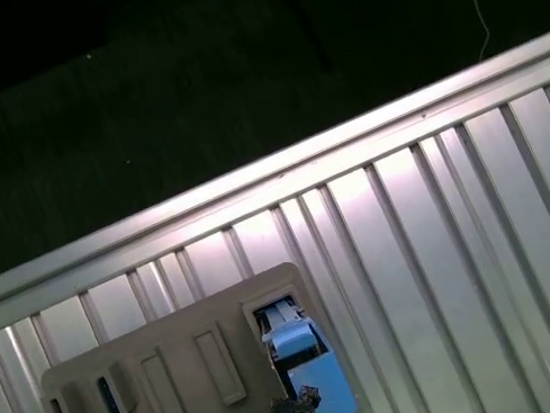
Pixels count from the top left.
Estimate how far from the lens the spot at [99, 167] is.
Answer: around 114.6cm
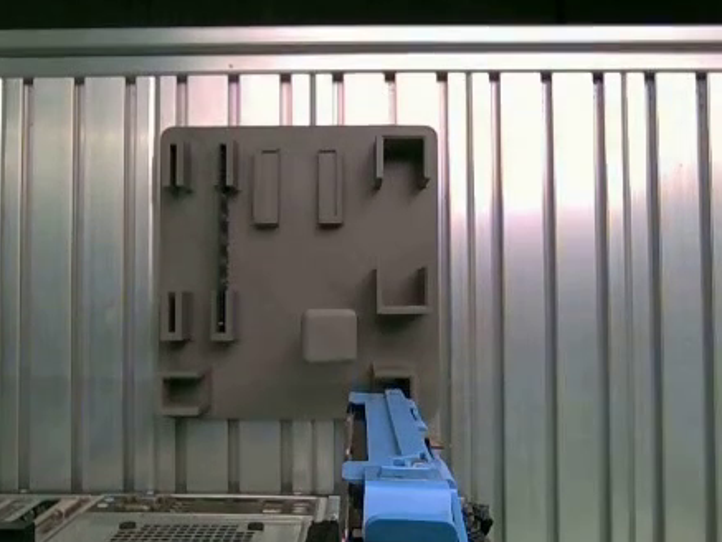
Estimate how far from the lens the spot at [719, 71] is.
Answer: around 50.4cm
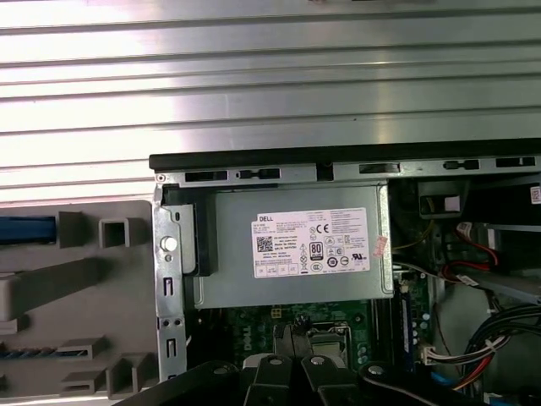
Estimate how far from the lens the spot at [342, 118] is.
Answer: around 38.7cm
